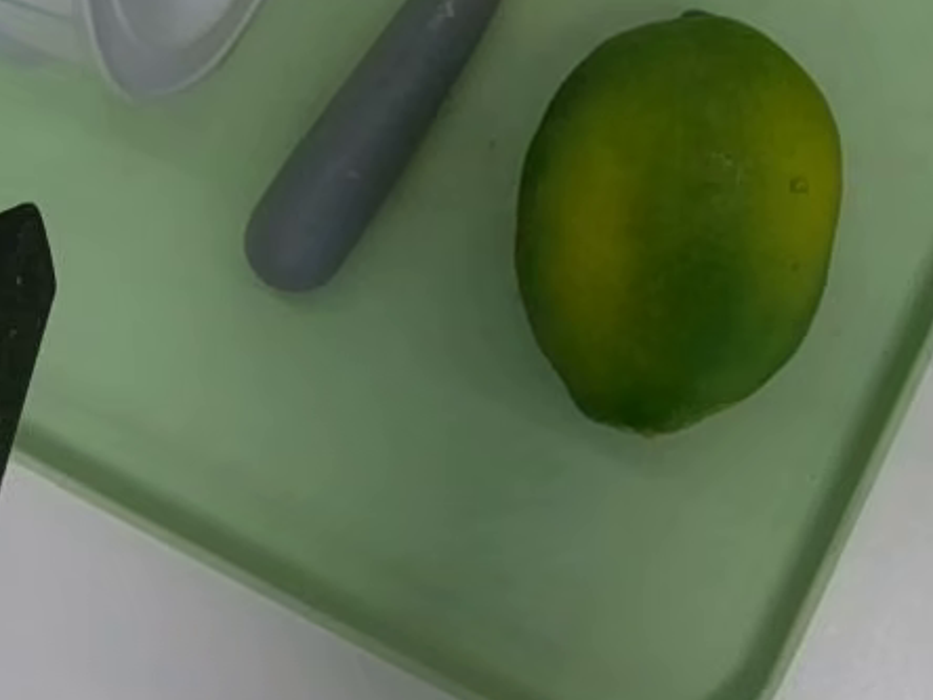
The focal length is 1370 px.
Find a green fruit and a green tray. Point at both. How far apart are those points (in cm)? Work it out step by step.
Green fruit: at (675, 234), depth ≈ 25.2 cm
Green tray: at (339, 434), depth ≈ 32.0 cm
Offset across the image ≈ 8.0 cm
Depth offset = 32.0 − 25.2 = 6.8 cm
Straight-line distance = √(offset across the image² + depth offset²) = √(8.0² + 6.8²) = 10.5 cm
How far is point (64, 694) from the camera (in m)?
0.32
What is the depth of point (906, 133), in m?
0.31
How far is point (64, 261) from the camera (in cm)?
33.5
